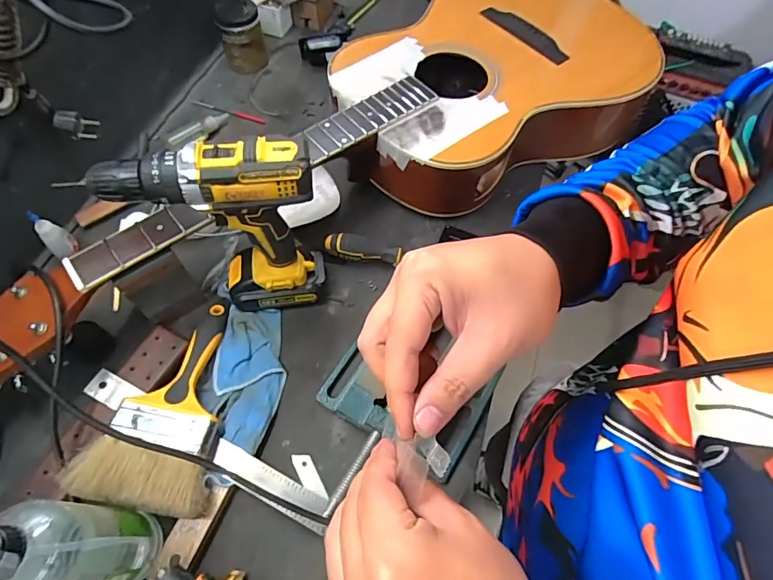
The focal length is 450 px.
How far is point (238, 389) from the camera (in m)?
0.491
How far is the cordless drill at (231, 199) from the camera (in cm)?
48.6
